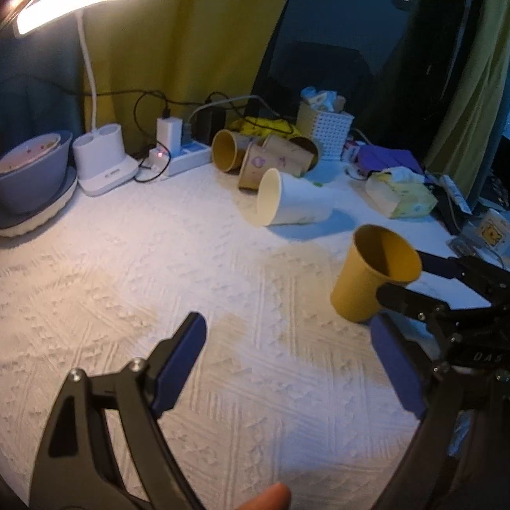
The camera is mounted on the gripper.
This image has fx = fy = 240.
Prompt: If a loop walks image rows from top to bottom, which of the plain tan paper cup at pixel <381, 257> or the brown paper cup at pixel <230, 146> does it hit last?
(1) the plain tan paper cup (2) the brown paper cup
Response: 1

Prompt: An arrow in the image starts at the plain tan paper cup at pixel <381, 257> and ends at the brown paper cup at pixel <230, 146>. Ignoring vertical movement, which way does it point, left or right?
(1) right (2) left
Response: 2

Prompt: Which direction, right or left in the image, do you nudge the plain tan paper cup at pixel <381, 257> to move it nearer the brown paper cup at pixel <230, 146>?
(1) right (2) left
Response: 2

